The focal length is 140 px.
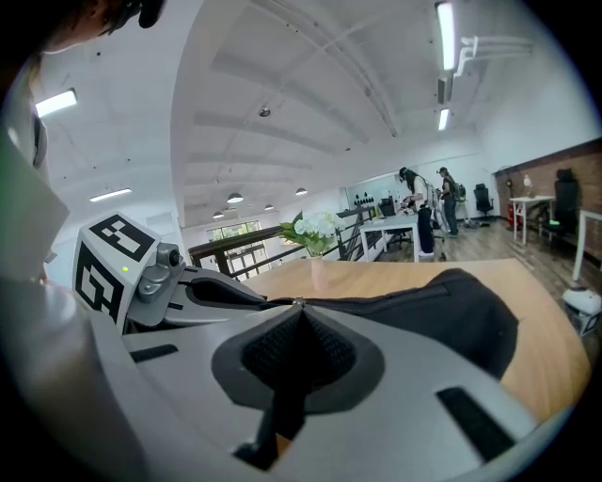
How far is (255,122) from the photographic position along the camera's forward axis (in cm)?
283.8

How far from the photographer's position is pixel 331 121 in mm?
3318

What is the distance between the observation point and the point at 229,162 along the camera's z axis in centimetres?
389.1

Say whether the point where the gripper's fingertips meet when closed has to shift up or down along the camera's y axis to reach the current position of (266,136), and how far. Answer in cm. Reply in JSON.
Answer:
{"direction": "up", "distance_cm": 294.4}

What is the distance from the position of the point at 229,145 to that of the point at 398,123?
5.066 m

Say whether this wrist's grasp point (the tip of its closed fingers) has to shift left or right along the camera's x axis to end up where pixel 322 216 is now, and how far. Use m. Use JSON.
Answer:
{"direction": "right", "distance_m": 0.064}

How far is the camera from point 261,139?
354.6 cm

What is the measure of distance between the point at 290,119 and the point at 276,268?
385.7 cm

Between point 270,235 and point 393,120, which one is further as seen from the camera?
point 393,120

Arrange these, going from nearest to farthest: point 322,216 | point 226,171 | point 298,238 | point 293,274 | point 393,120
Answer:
point 322,216, point 298,238, point 293,274, point 393,120, point 226,171

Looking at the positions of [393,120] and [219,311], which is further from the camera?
[393,120]

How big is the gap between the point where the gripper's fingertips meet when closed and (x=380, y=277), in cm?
47.6

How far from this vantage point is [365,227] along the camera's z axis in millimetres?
1928

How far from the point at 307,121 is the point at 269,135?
1.087 metres

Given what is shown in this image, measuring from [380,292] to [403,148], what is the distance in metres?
5.838

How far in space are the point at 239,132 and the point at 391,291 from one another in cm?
433.4

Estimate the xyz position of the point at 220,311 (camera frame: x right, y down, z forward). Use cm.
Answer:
(-7.7, 6.8, 11.4)

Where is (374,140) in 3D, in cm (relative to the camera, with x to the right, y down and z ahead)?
(273.9, -370.5, 441.3)

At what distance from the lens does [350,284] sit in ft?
1.593

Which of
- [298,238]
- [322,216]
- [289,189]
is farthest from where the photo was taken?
[289,189]

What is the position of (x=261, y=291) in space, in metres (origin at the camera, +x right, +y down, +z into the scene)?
(-0.177, 0.231, 0.589)

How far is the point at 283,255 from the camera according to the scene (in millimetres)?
1151

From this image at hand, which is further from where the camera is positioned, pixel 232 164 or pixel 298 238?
pixel 232 164

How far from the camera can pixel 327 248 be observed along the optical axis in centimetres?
46.9

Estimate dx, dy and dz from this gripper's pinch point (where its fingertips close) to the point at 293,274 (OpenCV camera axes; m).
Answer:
(-0.042, 0.133, 0.618)

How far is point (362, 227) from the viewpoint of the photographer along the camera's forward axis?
196.5cm

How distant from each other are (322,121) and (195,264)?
173.45 inches
